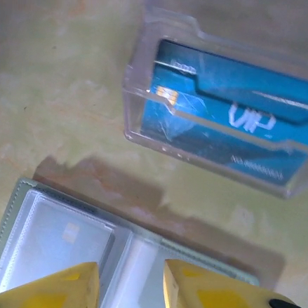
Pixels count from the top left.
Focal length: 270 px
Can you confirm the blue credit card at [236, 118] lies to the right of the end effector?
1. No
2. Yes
2.
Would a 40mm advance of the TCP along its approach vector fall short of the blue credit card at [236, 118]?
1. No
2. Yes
2.
